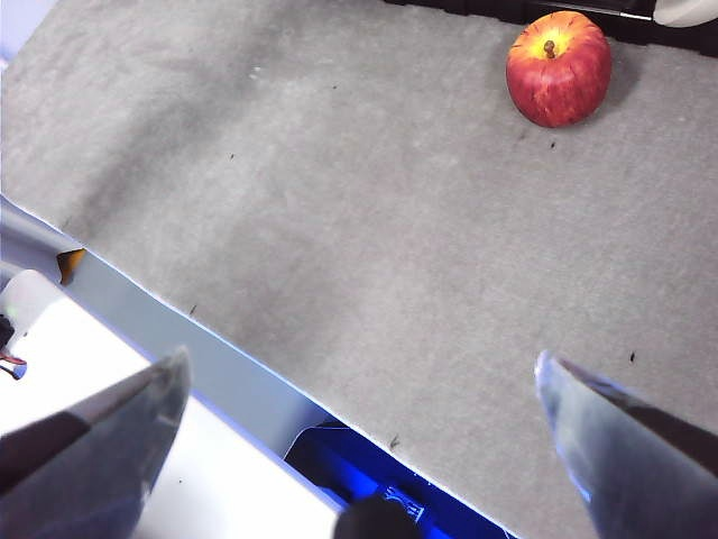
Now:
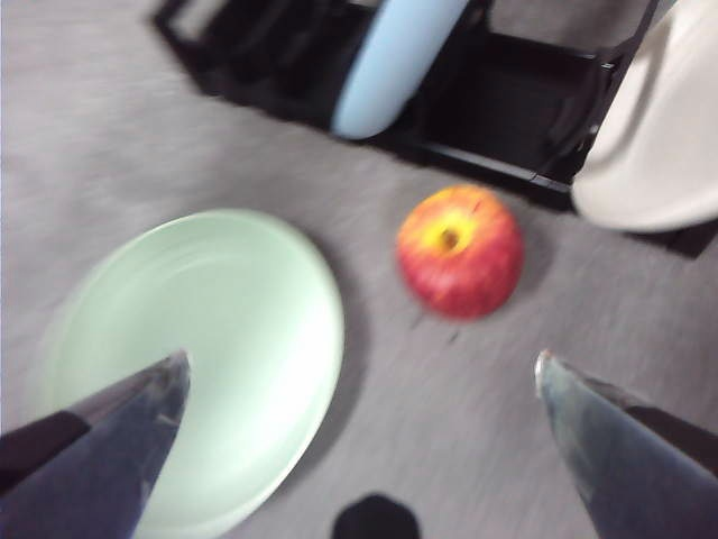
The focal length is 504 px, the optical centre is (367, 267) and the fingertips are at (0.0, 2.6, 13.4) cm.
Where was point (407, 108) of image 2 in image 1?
out of view
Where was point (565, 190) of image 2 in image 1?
[649, 18]
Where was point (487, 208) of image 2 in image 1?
[581, 20]
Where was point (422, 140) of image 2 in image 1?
out of view
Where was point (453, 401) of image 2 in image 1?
[552, 190]
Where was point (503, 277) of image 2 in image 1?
[593, 72]
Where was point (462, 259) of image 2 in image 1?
[560, 60]
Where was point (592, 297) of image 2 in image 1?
[671, 104]
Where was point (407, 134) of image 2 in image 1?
out of view
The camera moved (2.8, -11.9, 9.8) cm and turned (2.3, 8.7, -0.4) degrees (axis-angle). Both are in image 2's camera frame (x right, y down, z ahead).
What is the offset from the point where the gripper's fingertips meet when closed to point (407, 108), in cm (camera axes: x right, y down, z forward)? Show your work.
In image 1: out of view, so can't triangulate
Estimated depth ≈ 34.8 cm
Right of the camera = (x - centre x) × depth / focal length = (407 - 367) × 34.8 / 504 = 2.8 cm
Down from the camera = (y - centre y) × depth / focal length = (108 - 267) × 34.8 / 504 = -11.0 cm
From the fingertips = (right, down, depth) - fingertips = (2.8, -11.0, 34.8) - (0.0, 2.6, 13.4) = (2.8, -13.6, 21.4) cm
Between the fingers? no
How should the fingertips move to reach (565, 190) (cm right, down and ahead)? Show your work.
In image 1: (649, 18)
Lens distortion: small
With the camera's turn undone = (649, 18) rotated by (-2.3, -8.7, 0.4) degrees = (553, 60)
Parallax in y = 60 - 190 = -130 px
Pixels from centre = 60 - 267 = -207 px
Depth = (focal length × move down - pixels from centre × move ahead) / parallax = (504 × (-11.9) - (-207) × 9.8) / (-130) = (-5997.6 - (-2028.6)) / (-130) = -3969 / (-130) = 30.5 cm
Right of the camera = (x - centre x) × depth / focal length = (565 - 367) × 30.5 / 504 = 12.0 cm
Down from the camera = (y - centre y) × depth / focal length = (190 - 267) × 30.5 / 504 = -4.7 cm
From the fingertips = (right, down, depth) - fingertips = (12.0, -4.7, 30.5) - (0.0, 2.6, 13.4) = (12.0, -7.3, 17.1) cm
Between the fingers? no
